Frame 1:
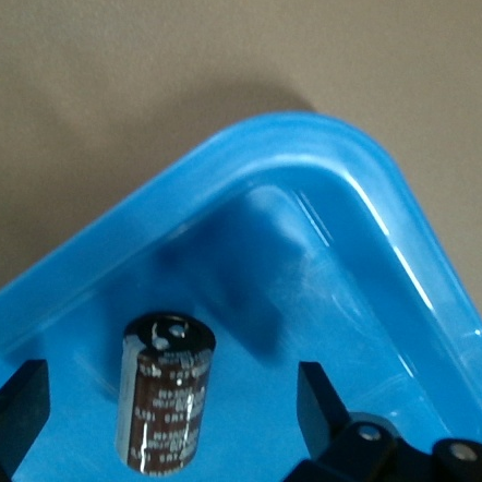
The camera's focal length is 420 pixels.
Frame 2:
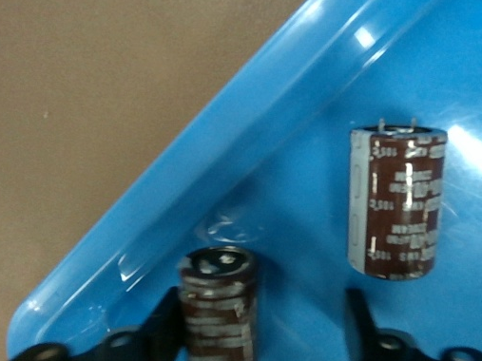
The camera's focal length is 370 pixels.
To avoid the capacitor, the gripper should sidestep left.
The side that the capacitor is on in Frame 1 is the left.
